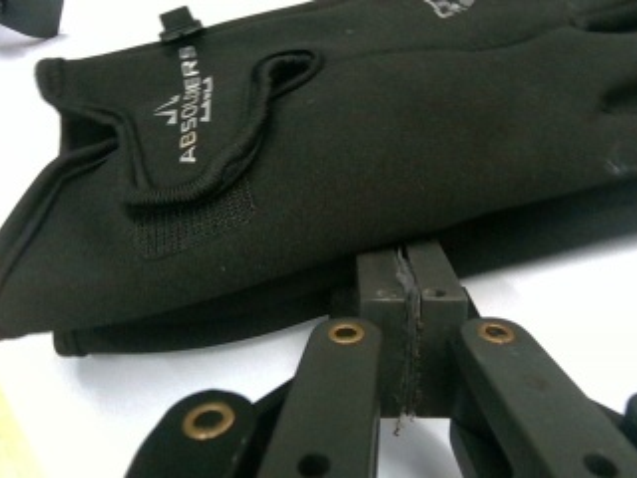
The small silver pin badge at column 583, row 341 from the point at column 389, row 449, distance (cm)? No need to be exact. Can't see any small silver pin badge
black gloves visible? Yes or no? Yes
